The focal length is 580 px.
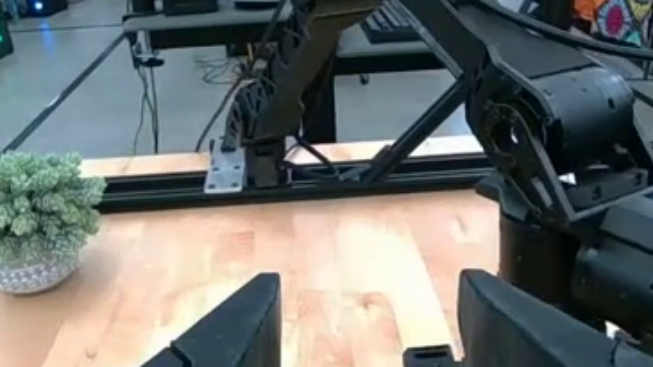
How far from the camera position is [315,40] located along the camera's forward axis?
0.537 metres

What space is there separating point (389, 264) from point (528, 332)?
1.878 ft

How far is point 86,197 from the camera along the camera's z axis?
606 mm

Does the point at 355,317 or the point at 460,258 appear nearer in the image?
the point at 355,317

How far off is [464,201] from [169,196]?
39.1 cm

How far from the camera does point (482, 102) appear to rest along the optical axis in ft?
1.092

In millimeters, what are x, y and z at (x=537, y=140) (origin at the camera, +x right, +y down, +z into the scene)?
(109, -22, 300)

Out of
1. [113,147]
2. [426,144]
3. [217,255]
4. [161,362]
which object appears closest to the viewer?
[161,362]

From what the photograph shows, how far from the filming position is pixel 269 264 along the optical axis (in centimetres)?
65.2

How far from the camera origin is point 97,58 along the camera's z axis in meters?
4.622

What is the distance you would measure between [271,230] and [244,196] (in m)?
0.078

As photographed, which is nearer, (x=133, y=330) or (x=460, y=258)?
(x=133, y=330)

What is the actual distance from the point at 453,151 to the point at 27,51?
5.174 m

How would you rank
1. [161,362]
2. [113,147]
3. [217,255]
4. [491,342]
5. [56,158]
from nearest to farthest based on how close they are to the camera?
[161,362] → [491,342] → [56,158] → [217,255] → [113,147]

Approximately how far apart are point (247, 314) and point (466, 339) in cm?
4.1

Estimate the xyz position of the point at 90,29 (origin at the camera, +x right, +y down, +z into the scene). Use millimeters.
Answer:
(-2221, -1445, 5401)

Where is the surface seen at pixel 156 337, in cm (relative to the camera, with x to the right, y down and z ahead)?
(-16.3, 14.8, 55.2)

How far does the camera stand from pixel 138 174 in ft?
2.746

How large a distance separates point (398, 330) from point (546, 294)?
0.243 metres

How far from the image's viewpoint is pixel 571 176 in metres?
0.309

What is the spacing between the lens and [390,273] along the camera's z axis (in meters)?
0.631

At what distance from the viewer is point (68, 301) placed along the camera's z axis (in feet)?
1.982

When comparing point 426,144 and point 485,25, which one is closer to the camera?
point 485,25
